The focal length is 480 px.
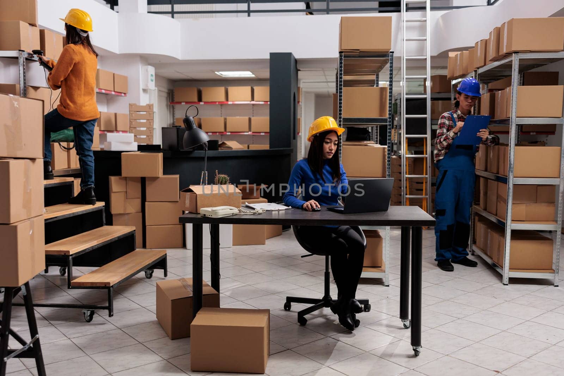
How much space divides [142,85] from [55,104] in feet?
9.22

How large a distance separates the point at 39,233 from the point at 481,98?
467 centimetres

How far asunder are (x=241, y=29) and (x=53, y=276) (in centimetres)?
500

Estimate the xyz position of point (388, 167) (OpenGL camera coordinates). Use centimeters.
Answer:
(101, 20, -457)

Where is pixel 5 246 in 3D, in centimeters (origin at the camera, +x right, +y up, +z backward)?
(-125, -26, -218)

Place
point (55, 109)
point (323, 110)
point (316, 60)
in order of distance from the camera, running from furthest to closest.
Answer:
point (323, 110) → point (316, 60) → point (55, 109)

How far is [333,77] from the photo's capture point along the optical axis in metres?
11.5

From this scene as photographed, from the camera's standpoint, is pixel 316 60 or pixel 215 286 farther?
pixel 316 60

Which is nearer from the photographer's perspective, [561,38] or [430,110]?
[561,38]

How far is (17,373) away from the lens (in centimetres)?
264

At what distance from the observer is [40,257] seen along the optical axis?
2.44 m

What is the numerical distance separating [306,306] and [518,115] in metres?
2.54

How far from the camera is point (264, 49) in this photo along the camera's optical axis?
7953 mm

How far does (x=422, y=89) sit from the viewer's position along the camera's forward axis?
38.7 ft

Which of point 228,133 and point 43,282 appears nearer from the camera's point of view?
point 43,282

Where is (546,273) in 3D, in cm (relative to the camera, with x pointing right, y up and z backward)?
(242, -78, -441)

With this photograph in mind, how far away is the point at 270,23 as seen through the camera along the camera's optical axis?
7.88 meters

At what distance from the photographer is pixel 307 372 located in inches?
105

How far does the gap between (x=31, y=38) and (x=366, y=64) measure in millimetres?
3490

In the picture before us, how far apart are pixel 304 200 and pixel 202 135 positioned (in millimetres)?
1054

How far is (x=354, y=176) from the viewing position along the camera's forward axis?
4.55 metres

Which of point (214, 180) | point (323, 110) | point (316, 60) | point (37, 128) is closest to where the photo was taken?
point (37, 128)

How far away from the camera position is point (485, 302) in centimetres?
390
